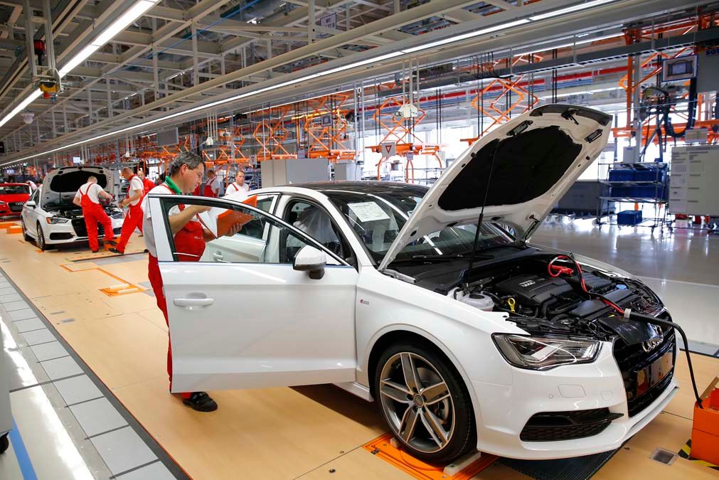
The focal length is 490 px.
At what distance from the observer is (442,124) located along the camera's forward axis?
73.6ft

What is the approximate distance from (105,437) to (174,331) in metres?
0.80

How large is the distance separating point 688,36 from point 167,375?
9697mm

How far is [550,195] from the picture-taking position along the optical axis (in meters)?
3.42

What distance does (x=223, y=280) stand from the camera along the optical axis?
2717mm

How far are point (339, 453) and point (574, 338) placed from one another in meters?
1.34

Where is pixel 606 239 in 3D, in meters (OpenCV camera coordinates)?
(4.96, -0.01, 9.83)

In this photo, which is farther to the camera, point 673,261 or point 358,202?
point 673,261

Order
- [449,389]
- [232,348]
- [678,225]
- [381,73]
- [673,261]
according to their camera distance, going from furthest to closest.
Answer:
[678,225] → [381,73] → [673,261] → [232,348] → [449,389]

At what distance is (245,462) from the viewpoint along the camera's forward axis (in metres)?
2.58

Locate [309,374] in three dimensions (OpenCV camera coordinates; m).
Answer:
(-0.28, 0.75, 2.75)

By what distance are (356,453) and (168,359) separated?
1.43 m

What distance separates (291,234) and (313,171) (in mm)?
9373

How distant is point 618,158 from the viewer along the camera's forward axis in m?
19.3

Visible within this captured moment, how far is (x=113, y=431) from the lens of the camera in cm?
292

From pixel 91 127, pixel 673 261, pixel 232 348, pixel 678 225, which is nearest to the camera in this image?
pixel 232 348

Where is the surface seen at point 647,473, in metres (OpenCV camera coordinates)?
(1.40, 1.13, 2.38)

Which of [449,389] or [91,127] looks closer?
[449,389]

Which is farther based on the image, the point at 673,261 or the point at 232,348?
the point at 673,261

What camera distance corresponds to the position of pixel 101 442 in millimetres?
2801

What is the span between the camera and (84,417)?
308 centimetres

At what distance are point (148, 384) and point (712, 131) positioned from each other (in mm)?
13750

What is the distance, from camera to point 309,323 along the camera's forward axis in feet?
8.89
